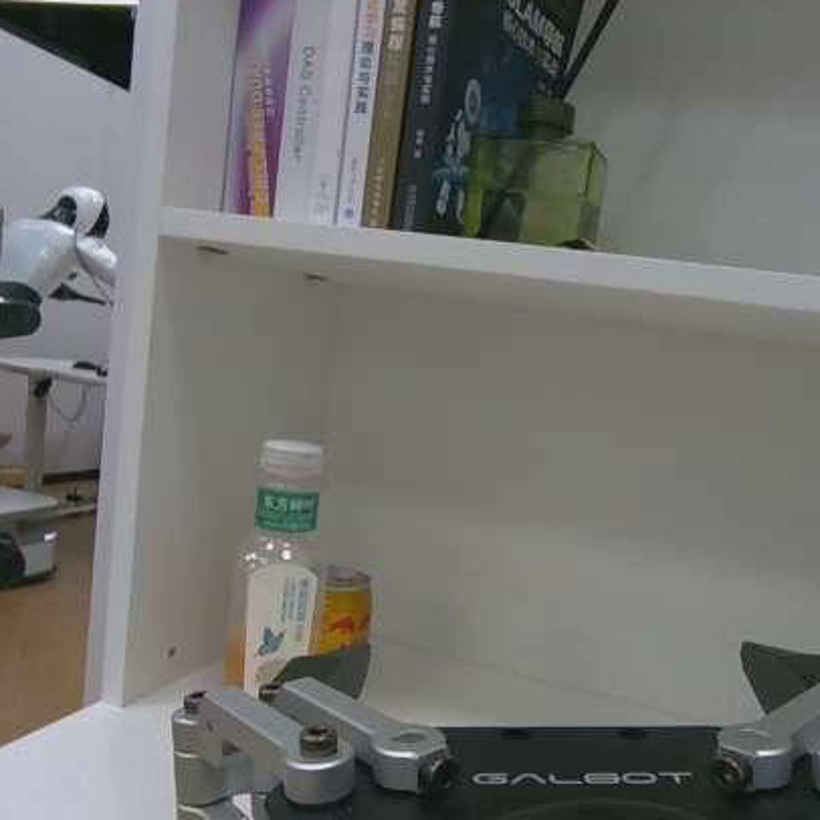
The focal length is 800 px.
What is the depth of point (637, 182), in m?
0.654
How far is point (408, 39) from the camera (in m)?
0.505
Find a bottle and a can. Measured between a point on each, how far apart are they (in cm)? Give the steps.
Bottle: at (277, 570), depth ~ 51.8 cm
Can: at (348, 590), depth ~ 61.2 cm
Gap across the image ~ 3.8 cm
Depth gap = 61.2 - 51.8 = 9.4 cm
Straight-line distance = sqrt(gap across the image**2 + depth gap**2) = sqrt(3.8**2 + 9.4**2) = 10.1 cm
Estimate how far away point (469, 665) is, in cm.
72.6
